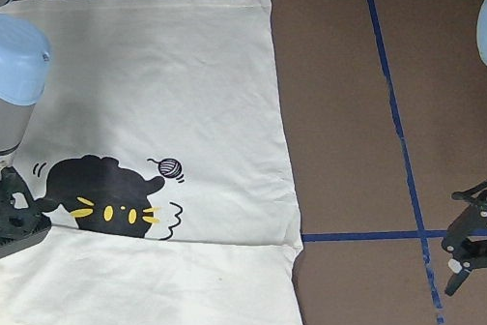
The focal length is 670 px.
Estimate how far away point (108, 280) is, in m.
0.81
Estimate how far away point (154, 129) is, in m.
0.90
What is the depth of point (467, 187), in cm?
88.7
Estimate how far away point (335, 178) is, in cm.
88.6
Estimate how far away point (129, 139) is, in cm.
89.0
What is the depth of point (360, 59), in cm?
96.5
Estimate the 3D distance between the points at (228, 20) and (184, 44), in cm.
7.8
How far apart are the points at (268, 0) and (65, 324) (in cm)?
55.4
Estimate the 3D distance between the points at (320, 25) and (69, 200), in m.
0.45
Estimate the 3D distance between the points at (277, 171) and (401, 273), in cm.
19.9
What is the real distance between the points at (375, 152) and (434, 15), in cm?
26.5
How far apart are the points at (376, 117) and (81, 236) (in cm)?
43.7
